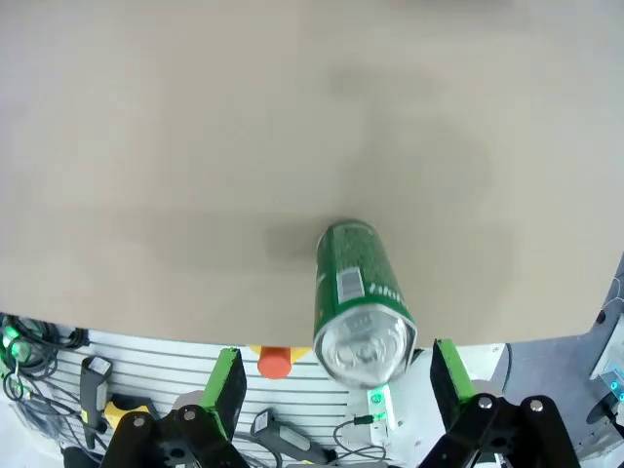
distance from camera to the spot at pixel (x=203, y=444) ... 8.4 centimetres.
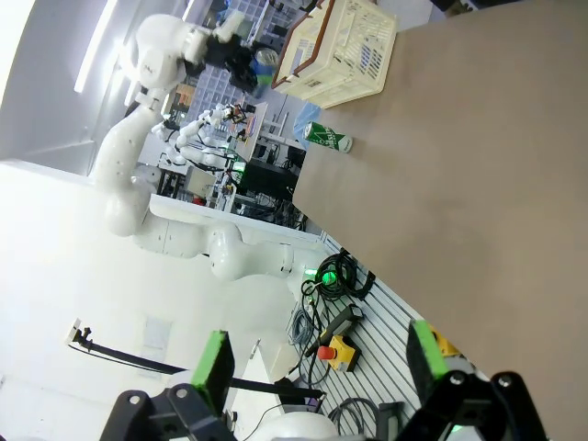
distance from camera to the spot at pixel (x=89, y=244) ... 122.2 centimetres.
